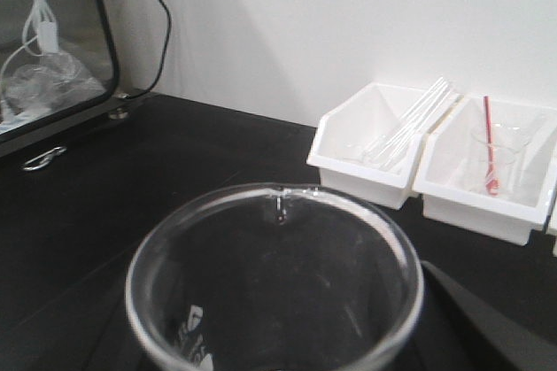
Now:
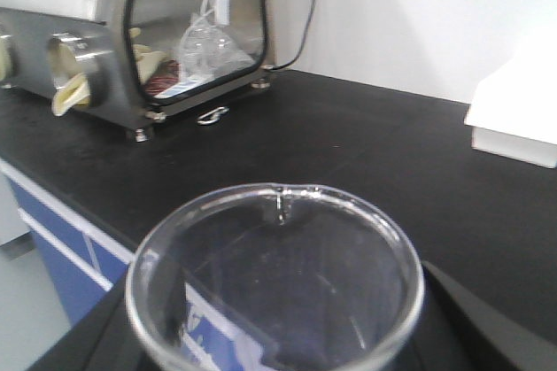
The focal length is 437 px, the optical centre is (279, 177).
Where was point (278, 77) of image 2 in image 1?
[143, 104]
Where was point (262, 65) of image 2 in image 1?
[115, 94]
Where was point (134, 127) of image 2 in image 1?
out of view
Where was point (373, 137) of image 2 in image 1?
[220, 179]
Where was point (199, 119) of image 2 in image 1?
[25, 165]
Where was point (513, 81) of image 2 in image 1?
[366, 111]
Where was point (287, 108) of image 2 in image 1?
[138, 144]
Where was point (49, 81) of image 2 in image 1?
out of view
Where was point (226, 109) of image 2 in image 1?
[63, 149]
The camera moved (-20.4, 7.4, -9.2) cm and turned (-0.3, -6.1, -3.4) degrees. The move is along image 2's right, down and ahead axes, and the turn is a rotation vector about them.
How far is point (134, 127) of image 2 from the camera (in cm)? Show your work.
In image 1: out of view, so can't triangulate
Depth ≈ 88.1 cm
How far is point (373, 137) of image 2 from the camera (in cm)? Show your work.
In image 1: (220, 179)
Lens distortion: small
Corrected for the turn = (220, 179) rotated by (0.3, 6.1, 3.4) degrees = (267, 175)
Shift in x = 267 - 373 = -106 px
Pixels from centre = 267 - 279 = -12 px
Depth = (focal length * move right - pixels from centre * move ahead) / shift = (437 * (-20.4) - (-12) * (-9.2)) / (-106) = (-8914.8 - 110.4) / (-106) = -9025.2 / (-106) = 85.1 cm
